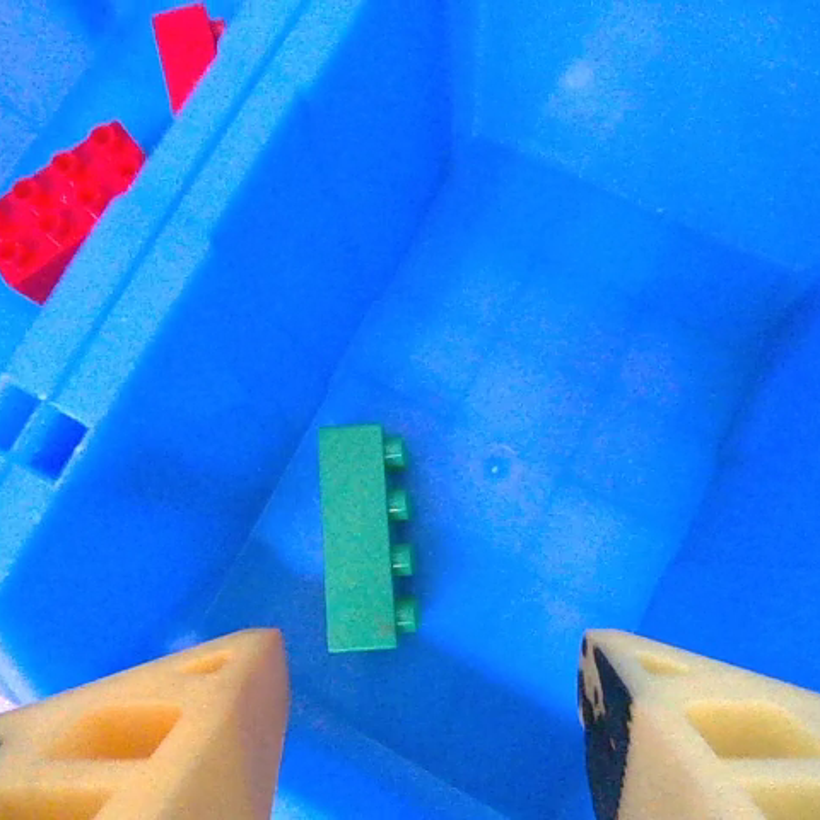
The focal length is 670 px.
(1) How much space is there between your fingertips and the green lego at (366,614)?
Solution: 9.8 centimetres.
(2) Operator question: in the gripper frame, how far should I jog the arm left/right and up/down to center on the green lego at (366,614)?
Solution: Left 1.7 centimetres / down 6.1 centimetres.
